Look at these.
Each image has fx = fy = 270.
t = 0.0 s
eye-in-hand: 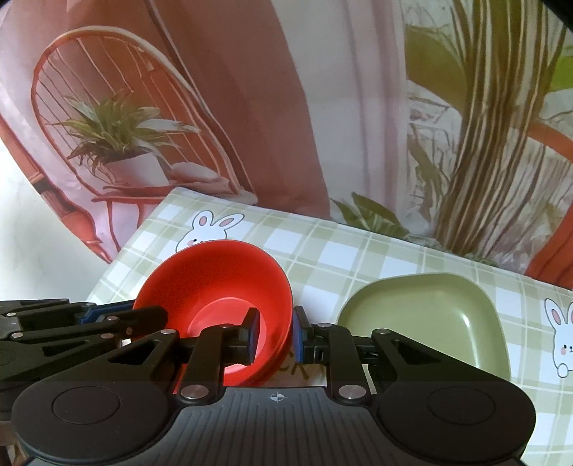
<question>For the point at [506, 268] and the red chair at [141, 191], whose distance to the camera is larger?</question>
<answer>The red chair at [141, 191]</answer>
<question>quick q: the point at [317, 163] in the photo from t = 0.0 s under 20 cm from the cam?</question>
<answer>No</answer>
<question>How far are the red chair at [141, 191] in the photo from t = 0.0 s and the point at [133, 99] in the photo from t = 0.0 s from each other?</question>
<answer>24.7 cm</answer>
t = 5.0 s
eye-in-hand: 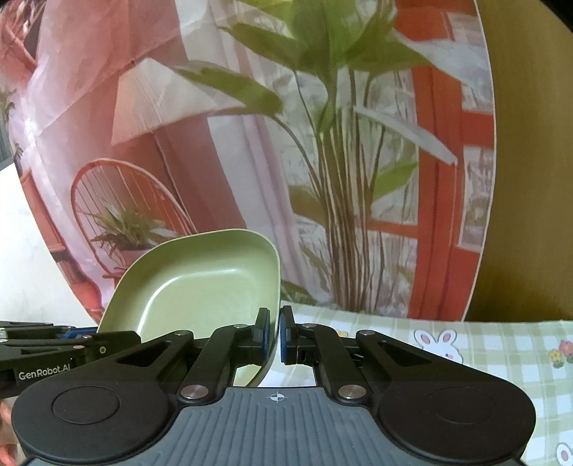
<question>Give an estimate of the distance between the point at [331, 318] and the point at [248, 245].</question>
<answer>30.0 cm</answer>
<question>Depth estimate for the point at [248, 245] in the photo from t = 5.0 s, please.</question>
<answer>19.9 cm</answer>
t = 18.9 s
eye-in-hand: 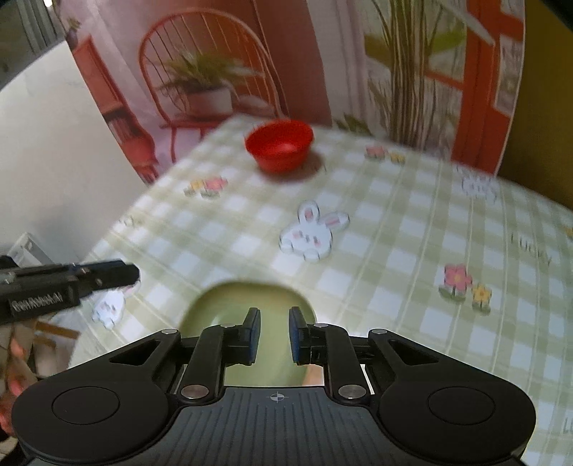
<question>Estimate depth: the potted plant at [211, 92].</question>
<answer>63.4 cm</answer>
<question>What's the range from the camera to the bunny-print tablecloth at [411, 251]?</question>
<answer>32.9 cm</answer>
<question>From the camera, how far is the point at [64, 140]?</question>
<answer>83.4 cm</answer>
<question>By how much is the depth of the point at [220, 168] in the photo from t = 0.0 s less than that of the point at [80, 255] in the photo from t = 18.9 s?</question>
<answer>82.3 cm</answer>
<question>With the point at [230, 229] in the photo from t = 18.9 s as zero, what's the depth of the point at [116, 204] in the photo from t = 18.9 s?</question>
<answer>77.9 cm</answer>
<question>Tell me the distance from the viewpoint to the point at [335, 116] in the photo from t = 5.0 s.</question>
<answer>30.2 cm</answer>
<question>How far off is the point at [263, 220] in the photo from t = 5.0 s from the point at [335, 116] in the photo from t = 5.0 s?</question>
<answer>21.1 cm</answer>
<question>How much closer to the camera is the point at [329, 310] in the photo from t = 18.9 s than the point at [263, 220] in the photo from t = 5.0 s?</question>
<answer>14.6 cm</answer>
